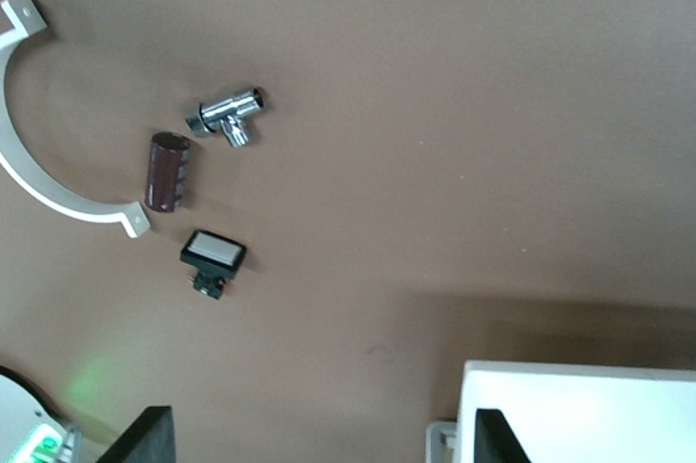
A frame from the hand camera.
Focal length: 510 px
Prompt: How much jaw opening does the short brown cylinder require? Roughly is fine. Don't use digits.
Response: twenty-nine millimetres

Prompt: what is distance of the white curved plastic clip to the camera
Roughly is fine. Don't use digits.
Response: four hundred thirty-one millimetres

Prompt: Work out how long the short brown cylinder is. Roughly is fine. Don't use digits.
Response: sixty-five millimetres

Prompt: How far is the short brown cylinder located at (167,171) away from the chrome metal fitting located at (229,118)? Roughly is fine. Don't use digits.
Response: sixty-nine millimetres

